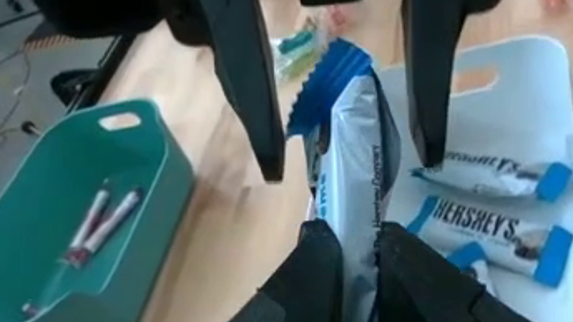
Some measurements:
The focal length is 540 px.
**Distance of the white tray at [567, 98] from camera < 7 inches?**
No.

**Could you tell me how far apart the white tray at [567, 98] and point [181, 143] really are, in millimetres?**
355 millimetres.

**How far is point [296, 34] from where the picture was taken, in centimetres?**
55.0 centimetres.

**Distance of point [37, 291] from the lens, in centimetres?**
46.5 centimetres.

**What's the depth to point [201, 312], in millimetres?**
384 millimetres.

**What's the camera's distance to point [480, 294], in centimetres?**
7.3 centimetres.

